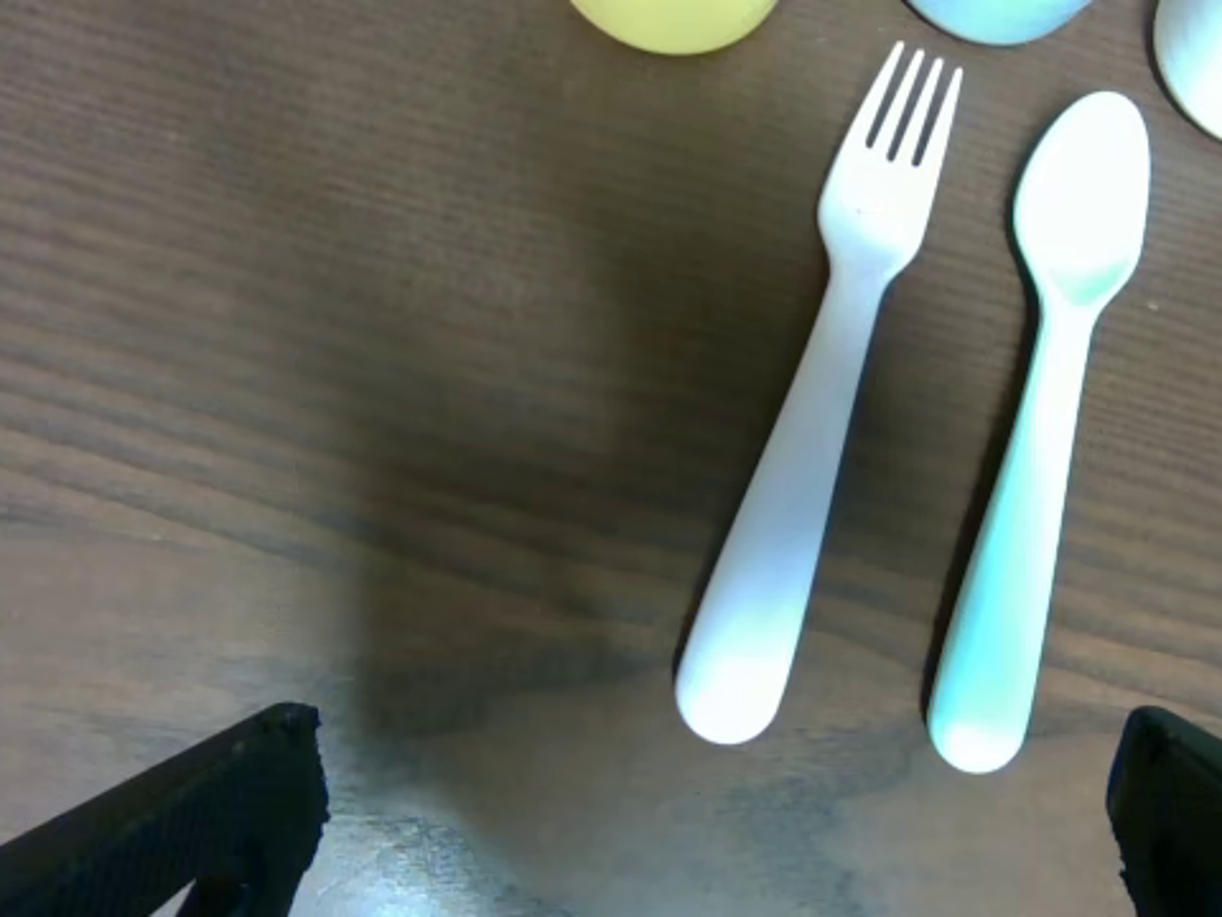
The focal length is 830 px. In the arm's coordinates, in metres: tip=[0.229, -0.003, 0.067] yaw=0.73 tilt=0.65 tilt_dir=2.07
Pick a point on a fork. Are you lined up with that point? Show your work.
Fork: pixel (884, 182)
Where the gripper would land, going straight down: (634, 688)
Offset right in the image ≈ 0.054 m
Offset up in the image ≈ 0.114 m
Image right, in the arm's axes = (cos(yaw), sin(yaw)) = (cos(0.73), sin(0.73)) = (0.745, 0.667)
Image up, in the arm's axes = (-sin(yaw), cos(yaw)) = (-0.667, 0.745)
Move = offset right × image right + offset up × image up = 0.054 × (0.745, 0.667) + 0.114 × (-0.667, 0.745) = (-0.036, 0.121) m
New position = tip + move = (0.229, -0.003) + (-0.036, 0.121) = (0.193, 0.118) m
Distance to move = √((-0.036)² + 0.121²) = 0.126 m
Lined up (within 0.02 m)? 0.126 ≥ 0.02, so no
